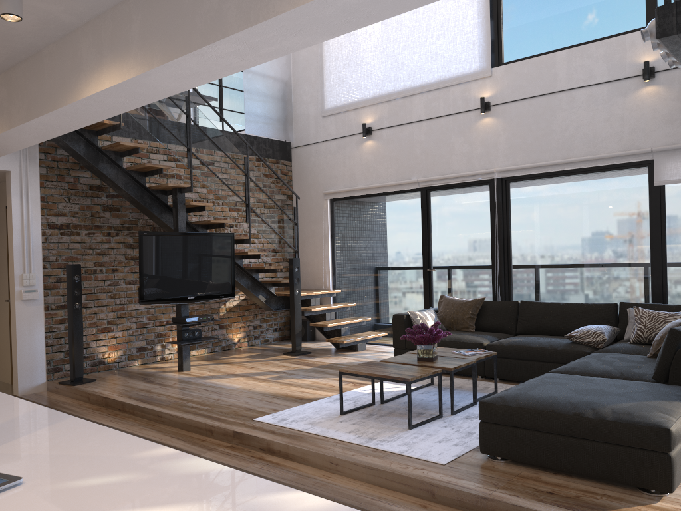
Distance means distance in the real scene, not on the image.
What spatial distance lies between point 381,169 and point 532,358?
138 inches

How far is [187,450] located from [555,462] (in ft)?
7.84

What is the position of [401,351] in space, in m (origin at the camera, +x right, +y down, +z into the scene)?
(0.64, 0.91, 6.17)

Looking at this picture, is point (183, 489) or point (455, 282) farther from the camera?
point (455, 282)

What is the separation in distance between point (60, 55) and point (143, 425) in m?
2.79

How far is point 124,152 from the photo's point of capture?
6191 millimetres

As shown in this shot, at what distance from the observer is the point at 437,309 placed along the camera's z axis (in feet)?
21.6

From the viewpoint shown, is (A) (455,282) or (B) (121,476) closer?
(B) (121,476)

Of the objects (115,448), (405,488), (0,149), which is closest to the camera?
(115,448)

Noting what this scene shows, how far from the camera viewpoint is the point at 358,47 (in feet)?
26.2

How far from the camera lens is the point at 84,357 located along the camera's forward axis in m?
6.43

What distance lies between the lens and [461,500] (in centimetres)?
296

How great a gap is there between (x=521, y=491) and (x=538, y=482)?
163 millimetres

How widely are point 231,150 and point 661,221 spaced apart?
4.58 metres

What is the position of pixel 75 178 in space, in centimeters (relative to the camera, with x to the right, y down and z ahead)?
(-287, -93, 639)

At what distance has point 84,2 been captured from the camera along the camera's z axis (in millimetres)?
3318

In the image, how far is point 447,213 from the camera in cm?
725

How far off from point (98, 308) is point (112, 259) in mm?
567

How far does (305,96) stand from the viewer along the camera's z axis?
8648 millimetres

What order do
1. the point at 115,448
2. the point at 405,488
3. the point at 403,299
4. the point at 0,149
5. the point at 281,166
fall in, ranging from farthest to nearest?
1. the point at 281,166
2. the point at 403,299
3. the point at 0,149
4. the point at 405,488
5. the point at 115,448

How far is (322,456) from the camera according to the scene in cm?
358

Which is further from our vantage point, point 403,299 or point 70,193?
point 403,299

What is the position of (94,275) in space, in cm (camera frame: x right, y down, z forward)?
(-272, 12, 653)
